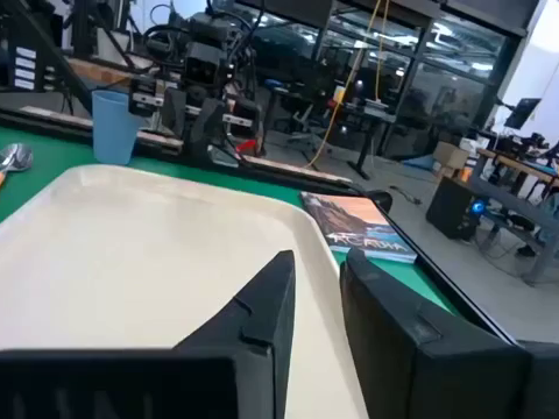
What's the distance between pixel (493, 210) and the plate seen at (316, 268)?
=> I'd say 4.11 metres.
how far away is the plate seen at (316, 268) from the camera in this shot
=> The depth is 0.46 metres.
Is pixel (214, 155) or is pixel (529, 296) the farther one from the camera?
=> I'd go with pixel (529, 296).
dist pixel (271, 329) to pixel (270, 45)?
=> About 5.03 metres.
Let me know whether pixel (176, 154) is farther from the camera than 1.6 metres. Return a boolean.
=> False
I'm wondering how far pixel (529, 296) is from pixel (214, 155).
=> Estimated: 3.16 metres.
Ranking pixel (416, 155) and pixel (493, 210) by distance from the camera, which comes out farther?
=> Pixel (416, 155) is further.
